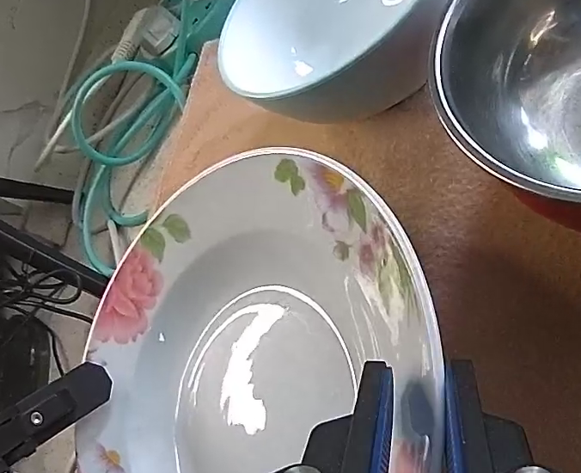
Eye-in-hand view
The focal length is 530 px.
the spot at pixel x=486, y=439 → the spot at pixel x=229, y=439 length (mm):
123
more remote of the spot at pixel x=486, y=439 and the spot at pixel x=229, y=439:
spot at pixel x=229, y=439
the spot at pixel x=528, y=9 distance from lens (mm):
152
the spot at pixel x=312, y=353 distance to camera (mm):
167
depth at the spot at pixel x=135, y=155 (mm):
397
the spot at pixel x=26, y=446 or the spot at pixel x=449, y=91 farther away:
spot at pixel x=26, y=446
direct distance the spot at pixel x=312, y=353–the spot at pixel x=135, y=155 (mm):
281
